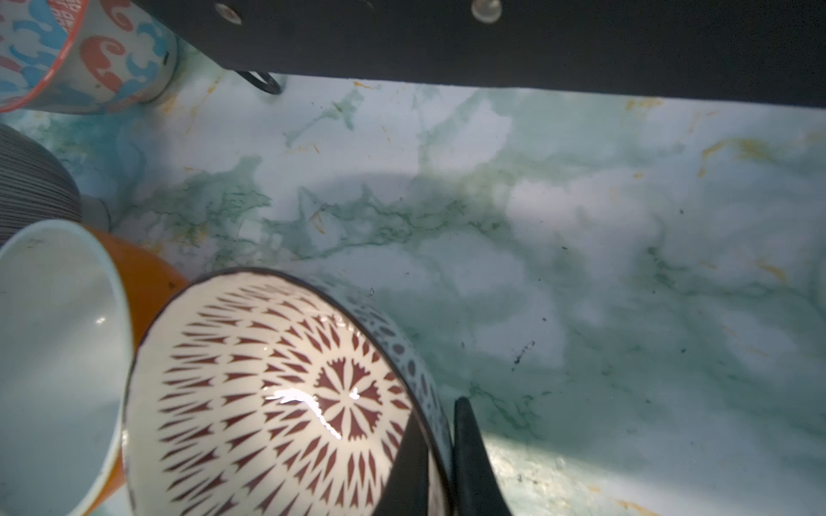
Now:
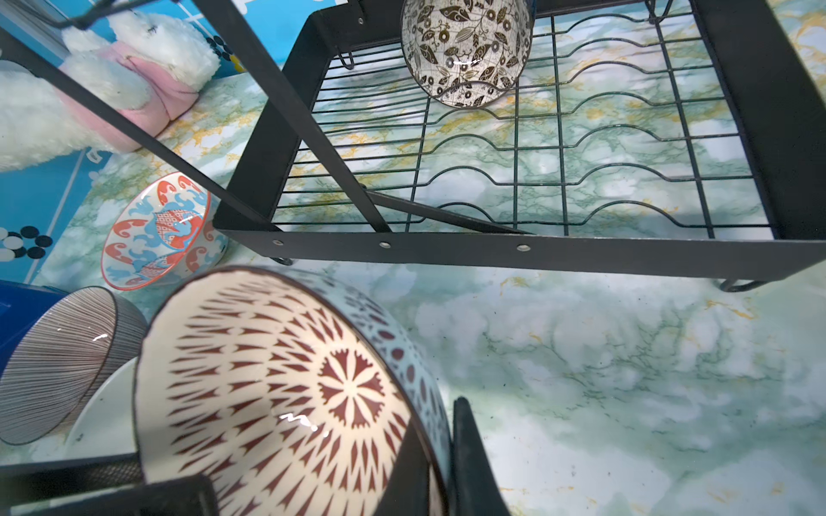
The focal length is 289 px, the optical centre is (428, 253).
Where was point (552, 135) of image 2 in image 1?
out of view
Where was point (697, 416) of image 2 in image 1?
out of view
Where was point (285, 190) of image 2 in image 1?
out of view
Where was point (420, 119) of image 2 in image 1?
out of view
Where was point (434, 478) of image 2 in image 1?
on the gripper
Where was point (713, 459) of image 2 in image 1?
out of view
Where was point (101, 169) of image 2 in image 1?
out of view
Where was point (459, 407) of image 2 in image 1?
on the gripper
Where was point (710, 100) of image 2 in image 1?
out of view
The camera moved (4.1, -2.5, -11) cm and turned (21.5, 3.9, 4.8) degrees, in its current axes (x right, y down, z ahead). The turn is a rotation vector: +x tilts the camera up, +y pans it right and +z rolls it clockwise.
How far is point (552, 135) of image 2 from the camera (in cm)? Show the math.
In image 1: out of view, so can't triangulate
Depth: about 27.2 cm
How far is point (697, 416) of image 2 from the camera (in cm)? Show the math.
In image 1: out of view, so can't triangulate
Depth: about 17.6 cm
